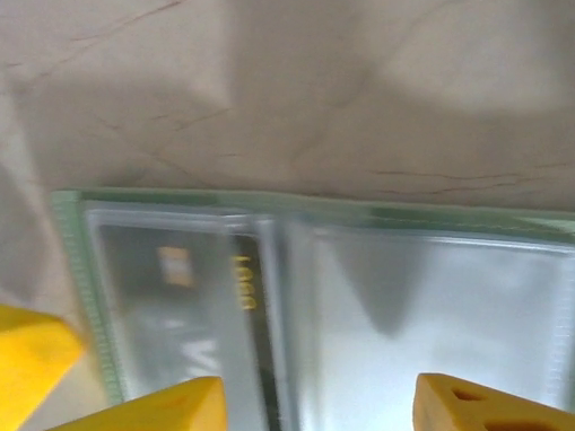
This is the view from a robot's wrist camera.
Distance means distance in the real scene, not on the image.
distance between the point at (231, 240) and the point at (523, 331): 7 cm
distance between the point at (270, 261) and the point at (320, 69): 5 cm
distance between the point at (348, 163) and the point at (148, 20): 6 cm
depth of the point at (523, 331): 9 cm
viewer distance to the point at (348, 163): 10 cm
